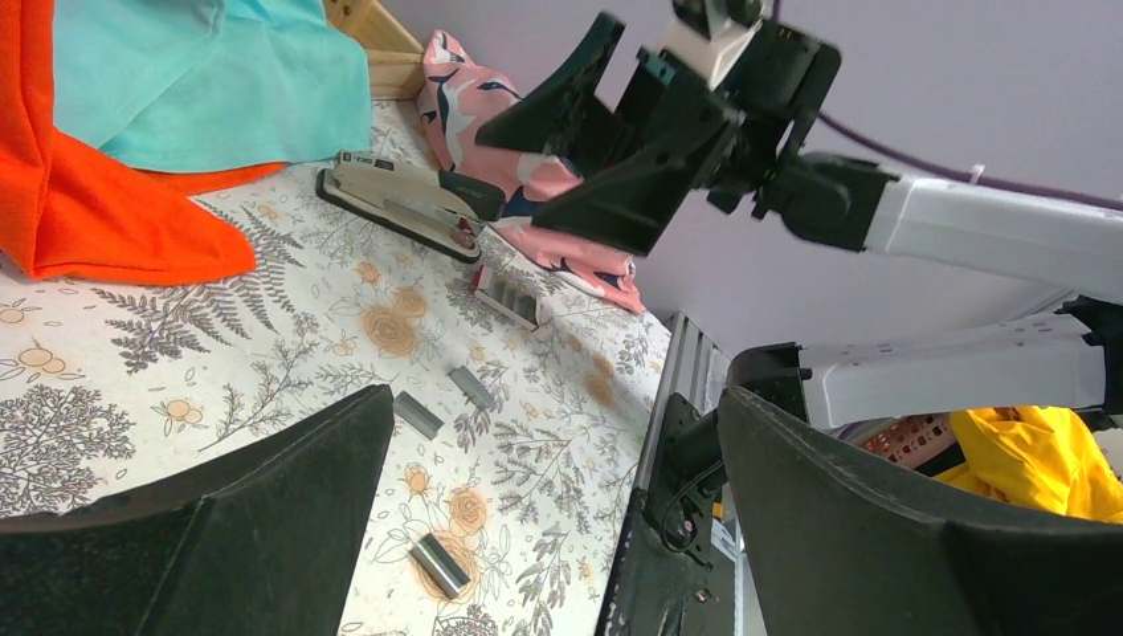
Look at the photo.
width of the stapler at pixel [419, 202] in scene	0.058 m
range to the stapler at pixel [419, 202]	0.495 m
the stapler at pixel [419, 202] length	0.130 m
